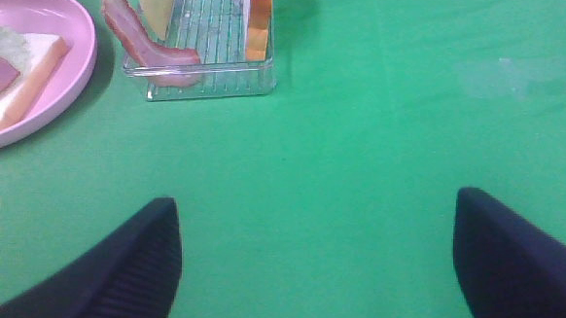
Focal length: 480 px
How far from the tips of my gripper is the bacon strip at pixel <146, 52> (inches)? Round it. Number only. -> 15
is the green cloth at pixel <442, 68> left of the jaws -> no
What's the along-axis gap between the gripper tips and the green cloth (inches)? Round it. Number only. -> 14
